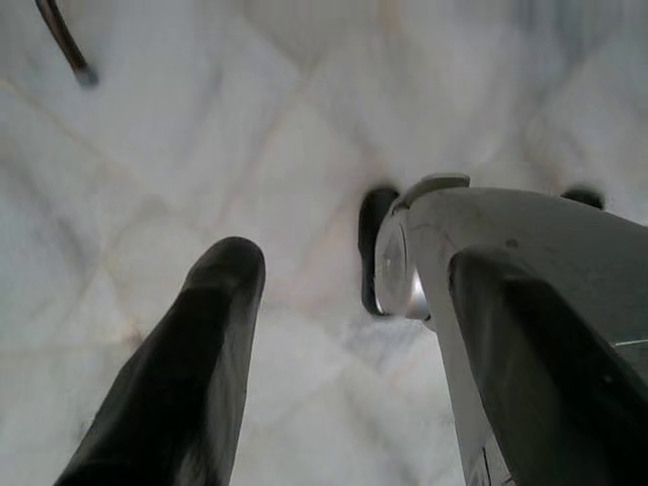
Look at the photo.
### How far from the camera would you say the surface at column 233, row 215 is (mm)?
597

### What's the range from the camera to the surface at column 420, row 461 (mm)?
666

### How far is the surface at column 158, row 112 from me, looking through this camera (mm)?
577

